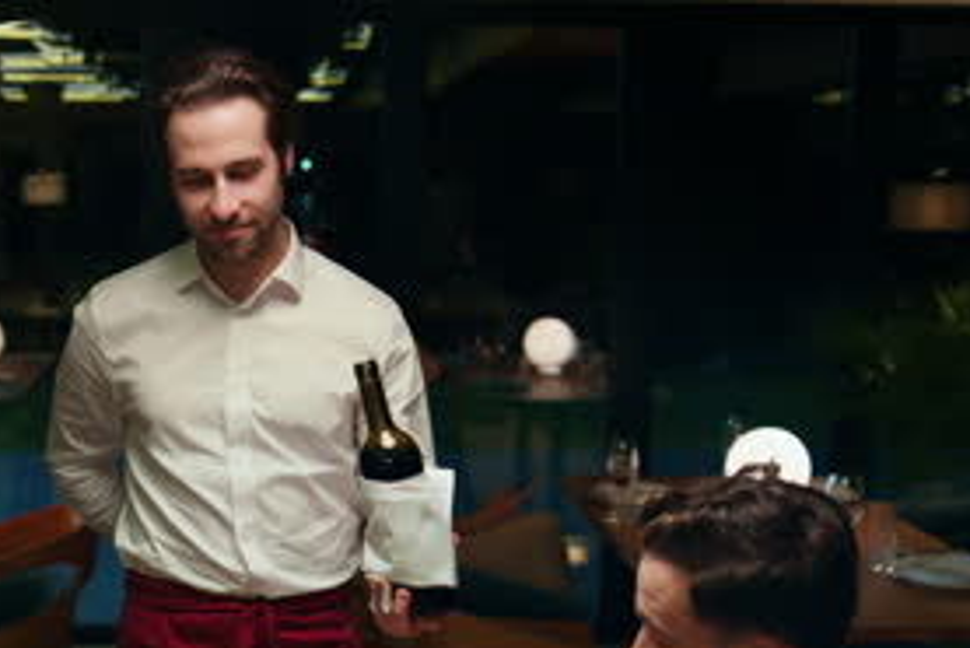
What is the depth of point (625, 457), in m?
5.180
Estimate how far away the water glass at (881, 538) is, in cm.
447.7
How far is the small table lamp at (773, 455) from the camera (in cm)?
463.5
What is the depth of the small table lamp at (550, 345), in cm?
615.2
